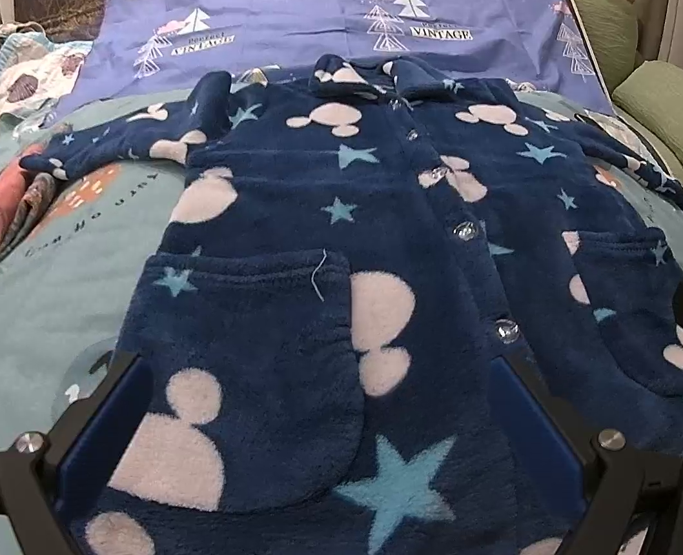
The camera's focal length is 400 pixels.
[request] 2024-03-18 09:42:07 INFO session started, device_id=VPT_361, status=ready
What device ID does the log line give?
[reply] The device ID in the log line is VPT_361.
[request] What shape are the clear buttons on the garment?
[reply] Round
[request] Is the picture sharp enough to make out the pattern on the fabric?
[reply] Yes, the pattern is easy to make out, though the image is slightly soft.
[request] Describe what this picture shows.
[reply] A dark blue fleece garment with light blue stars and pale mouse-head shapes is laid out on a bed, with a gripper's two jaws at the bottom edges.
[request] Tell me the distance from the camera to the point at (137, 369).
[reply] 3.8 in.
